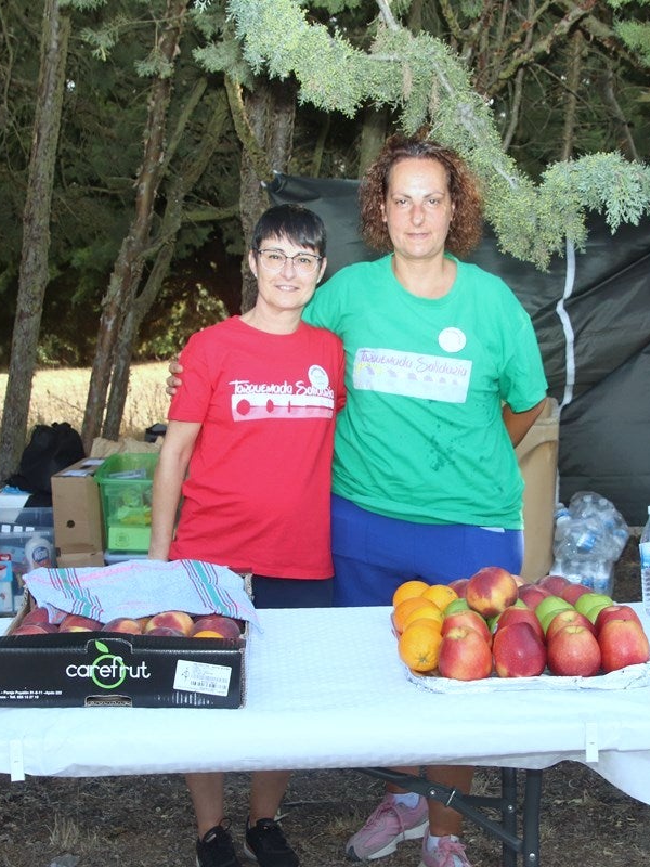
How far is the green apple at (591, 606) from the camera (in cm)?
241.4
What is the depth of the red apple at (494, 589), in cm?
241.6
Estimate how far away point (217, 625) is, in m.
2.314
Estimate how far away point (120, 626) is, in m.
2.307
